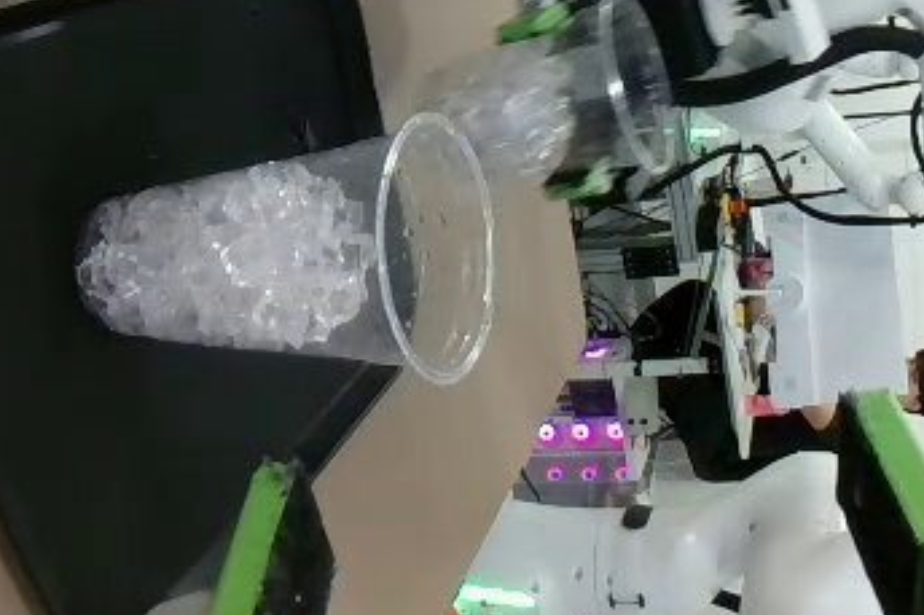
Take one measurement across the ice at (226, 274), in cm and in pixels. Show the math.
True span ≈ 6.1 cm
Edge pixels: (226, 175), (226, 345)
Span in pixels = 345 - 175 = 170 px
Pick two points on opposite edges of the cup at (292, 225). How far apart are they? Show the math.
True span ≈ 14.8 cm
Edge pixels: (119, 198), (494, 257)
Span in pixels = √((494 - 119)² + (257 - 198)²) = 380 px
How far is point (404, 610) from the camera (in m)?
0.59
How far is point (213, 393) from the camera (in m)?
0.43
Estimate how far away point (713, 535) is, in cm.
88.4
